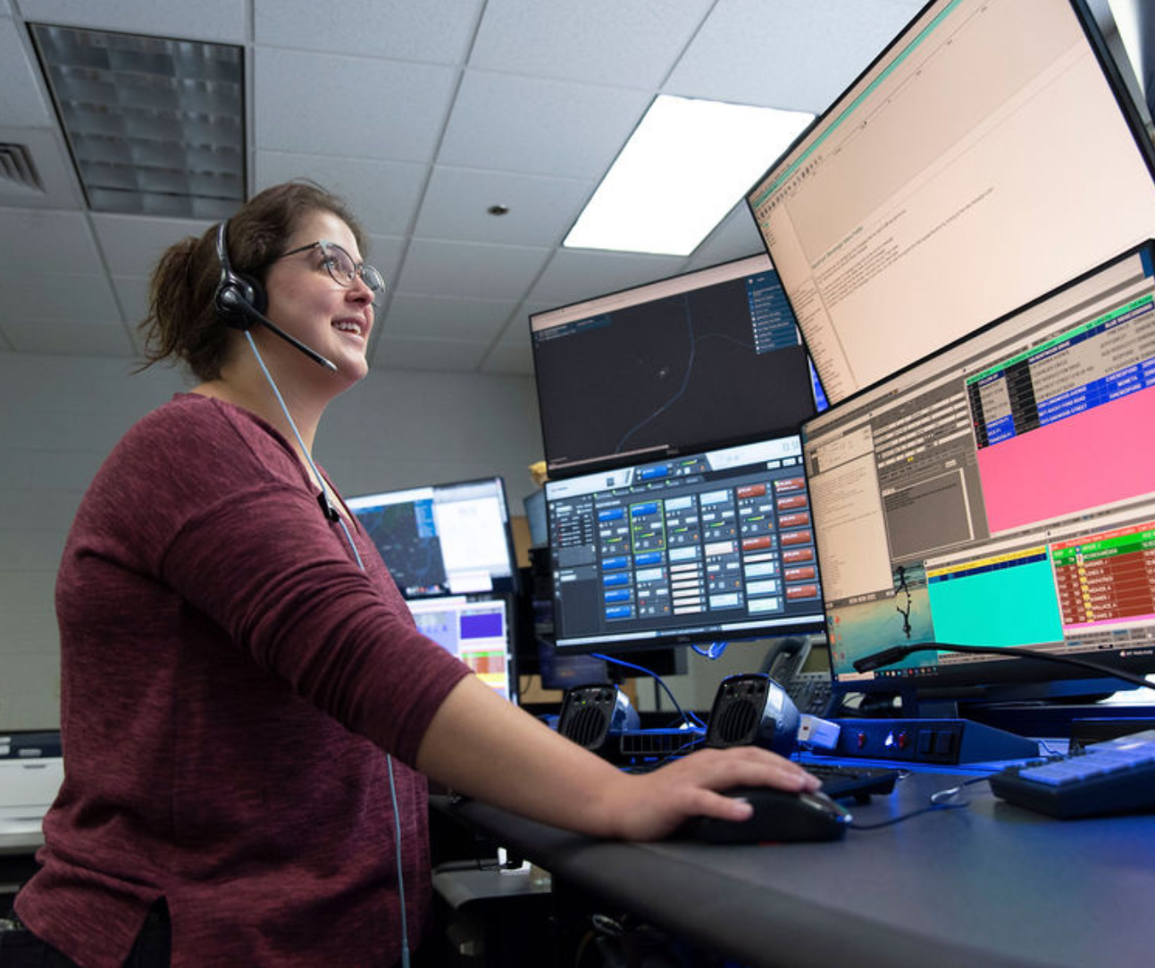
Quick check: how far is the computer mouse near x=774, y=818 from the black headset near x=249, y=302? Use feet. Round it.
About 3 feet.
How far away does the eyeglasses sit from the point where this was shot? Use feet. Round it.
About 5 feet.
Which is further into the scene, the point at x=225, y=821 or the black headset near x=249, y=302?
The black headset near x=249, y=302.
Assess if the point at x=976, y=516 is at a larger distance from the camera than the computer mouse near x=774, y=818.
Yes.
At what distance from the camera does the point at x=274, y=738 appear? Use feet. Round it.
About 4 feet.
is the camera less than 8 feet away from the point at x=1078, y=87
Yes.
